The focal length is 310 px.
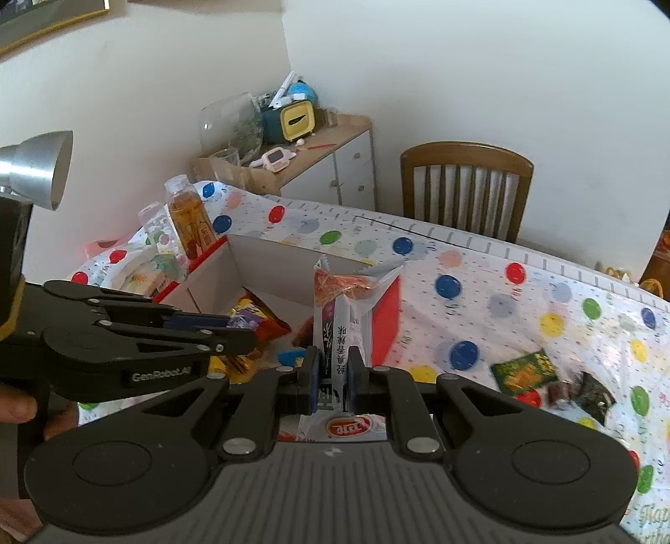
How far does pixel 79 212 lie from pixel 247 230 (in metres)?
0.480

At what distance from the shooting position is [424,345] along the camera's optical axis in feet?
1.292

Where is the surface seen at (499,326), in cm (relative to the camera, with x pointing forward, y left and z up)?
(39.5, -23.8, -6.7)

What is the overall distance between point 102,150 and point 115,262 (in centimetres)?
33.1

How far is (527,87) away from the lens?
733mm

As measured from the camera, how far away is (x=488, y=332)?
0.392 m

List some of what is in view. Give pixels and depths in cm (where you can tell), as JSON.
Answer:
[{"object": "metal lamp", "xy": [42, 167]}, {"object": "green packet", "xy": [523, 370], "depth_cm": 32.7}, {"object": "box", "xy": [268, 268], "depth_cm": 46.2}, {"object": "tall silver chip bag", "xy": [339, 318], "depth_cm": 13.3}]

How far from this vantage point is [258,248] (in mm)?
448

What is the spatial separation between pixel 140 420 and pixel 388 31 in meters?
1.229

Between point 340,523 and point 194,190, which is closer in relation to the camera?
point 340,523

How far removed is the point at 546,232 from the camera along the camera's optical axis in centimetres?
101.1

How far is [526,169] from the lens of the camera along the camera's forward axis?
0.812 m

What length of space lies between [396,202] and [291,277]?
98.5 cm

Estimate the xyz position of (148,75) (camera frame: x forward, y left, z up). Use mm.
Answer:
(637, 523, 583)

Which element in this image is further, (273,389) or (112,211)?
(112,211)

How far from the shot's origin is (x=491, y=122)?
89.1 cm

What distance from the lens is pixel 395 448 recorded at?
56mm

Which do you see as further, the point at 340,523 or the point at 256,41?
the point at 256,41
